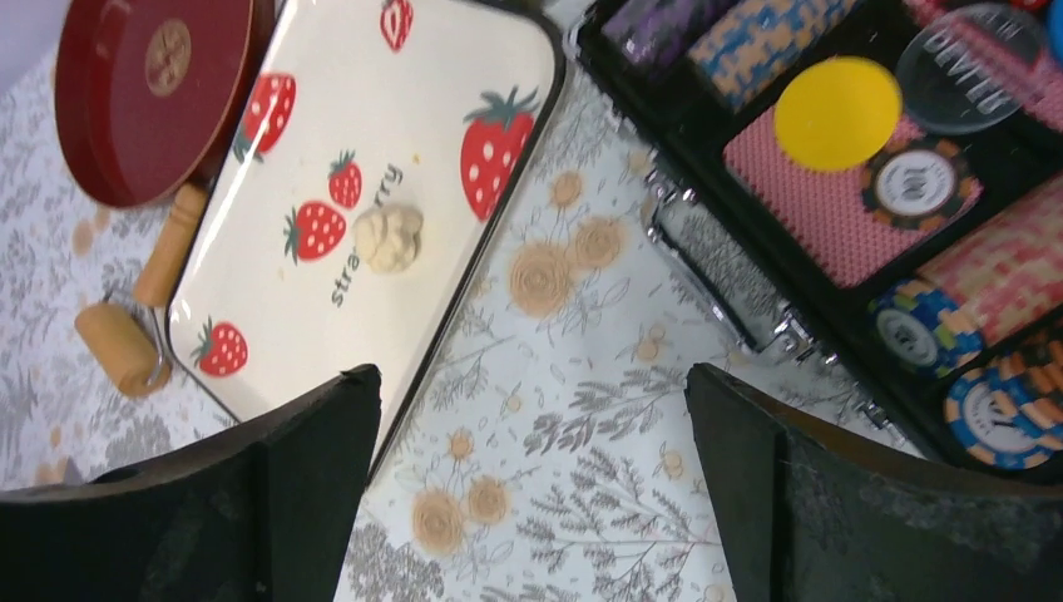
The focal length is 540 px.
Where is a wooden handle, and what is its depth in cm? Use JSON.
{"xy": [153, 289], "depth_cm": 45.7}
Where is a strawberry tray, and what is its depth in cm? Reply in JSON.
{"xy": [408, 87], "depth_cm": 37.7}
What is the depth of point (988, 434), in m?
0.20
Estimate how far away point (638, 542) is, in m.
0.29
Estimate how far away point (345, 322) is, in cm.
39.0
